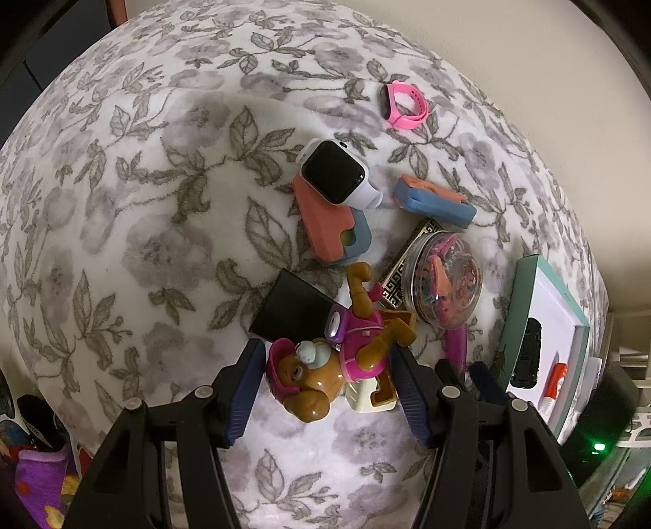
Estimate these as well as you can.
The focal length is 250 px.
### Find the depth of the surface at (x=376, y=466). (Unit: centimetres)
about 16.5cm

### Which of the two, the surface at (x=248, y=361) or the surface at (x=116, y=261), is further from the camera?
the surface at (x=116, y=261)

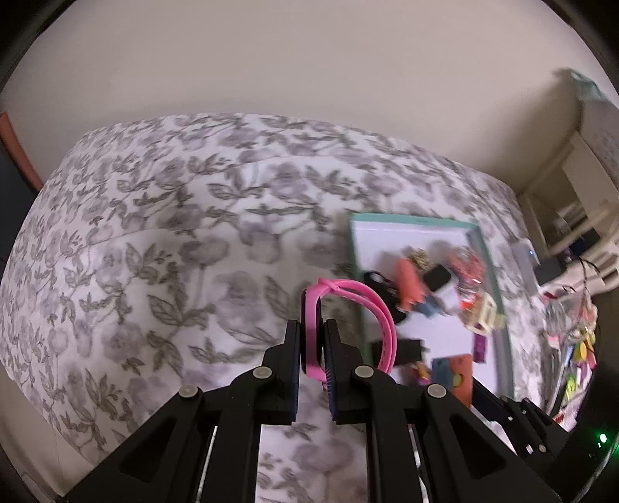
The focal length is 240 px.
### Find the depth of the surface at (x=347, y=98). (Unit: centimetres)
about 37.9cm

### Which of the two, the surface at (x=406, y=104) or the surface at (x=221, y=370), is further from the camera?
the surface at (x=406, y=104)

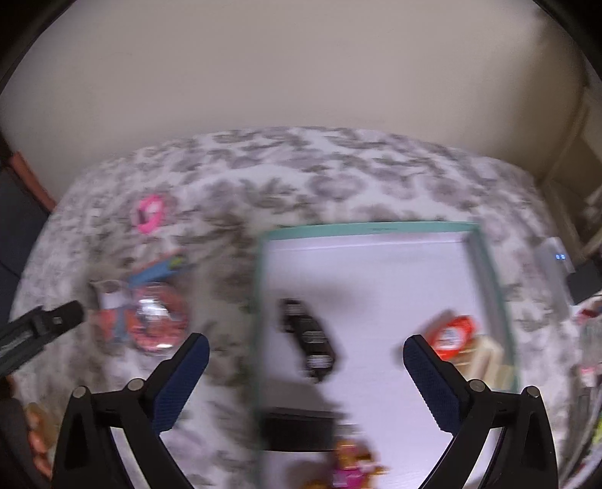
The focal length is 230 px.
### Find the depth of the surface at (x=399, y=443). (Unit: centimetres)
about 12.7cm

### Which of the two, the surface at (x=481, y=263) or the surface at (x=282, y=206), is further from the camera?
the surface at (x=282, y=206)

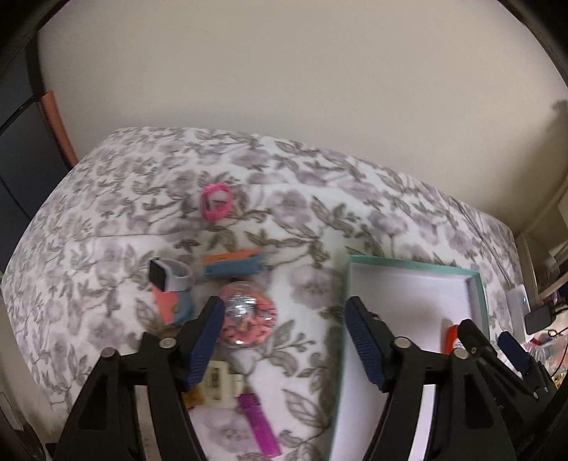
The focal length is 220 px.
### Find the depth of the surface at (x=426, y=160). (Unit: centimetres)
about 35.9cm

